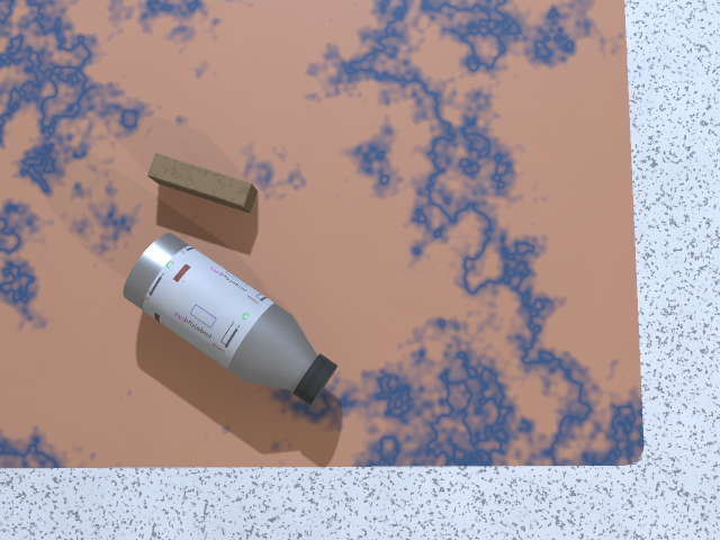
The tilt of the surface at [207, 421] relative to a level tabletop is 0°.
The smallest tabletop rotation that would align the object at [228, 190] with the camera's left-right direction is 18°.
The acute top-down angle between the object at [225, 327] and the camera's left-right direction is 34°.
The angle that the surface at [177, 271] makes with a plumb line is 70°.
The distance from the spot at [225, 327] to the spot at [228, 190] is 0.090m.
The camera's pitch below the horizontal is 84°.
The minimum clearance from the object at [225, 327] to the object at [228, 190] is 0.030m.
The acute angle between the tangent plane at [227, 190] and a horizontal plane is 0°.
